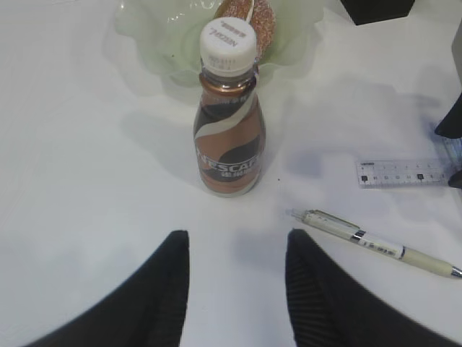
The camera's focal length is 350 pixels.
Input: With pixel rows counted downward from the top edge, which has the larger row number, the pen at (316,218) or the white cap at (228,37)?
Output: the pen
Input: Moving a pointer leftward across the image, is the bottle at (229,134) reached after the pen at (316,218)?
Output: yes
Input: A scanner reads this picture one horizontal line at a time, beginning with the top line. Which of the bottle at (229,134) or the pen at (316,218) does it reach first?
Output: the bottle
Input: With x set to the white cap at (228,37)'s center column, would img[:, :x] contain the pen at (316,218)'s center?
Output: no
